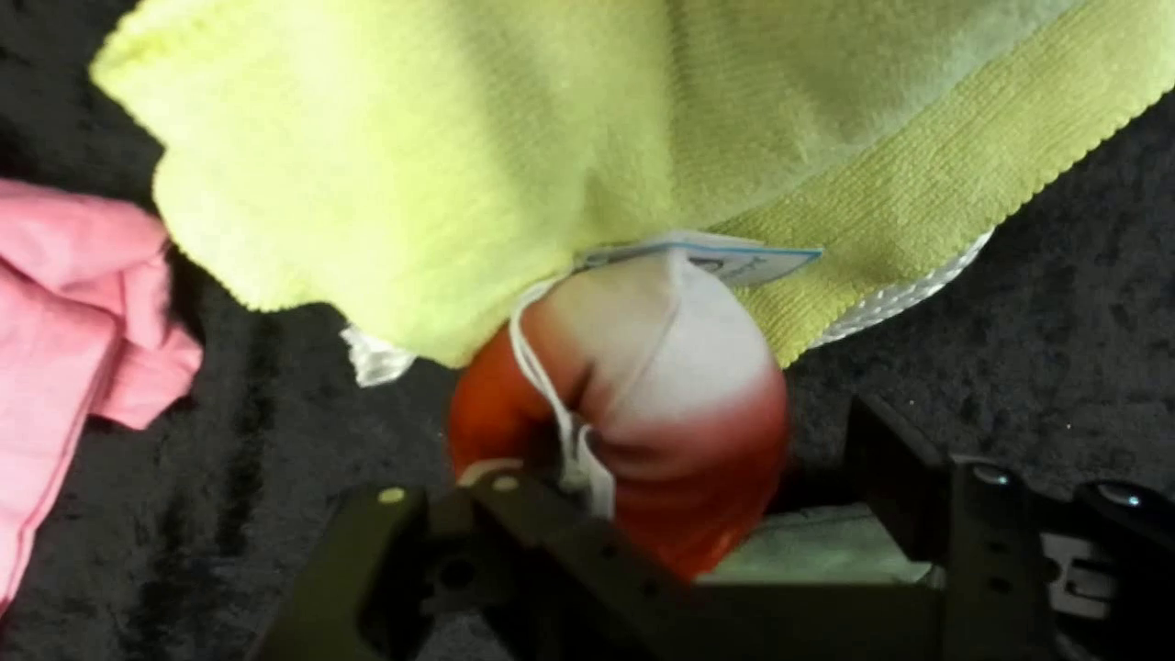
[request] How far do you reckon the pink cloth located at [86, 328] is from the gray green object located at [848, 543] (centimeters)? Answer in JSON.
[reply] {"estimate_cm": 23.9}
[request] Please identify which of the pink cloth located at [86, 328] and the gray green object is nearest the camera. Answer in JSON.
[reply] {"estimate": "pink cloth"}
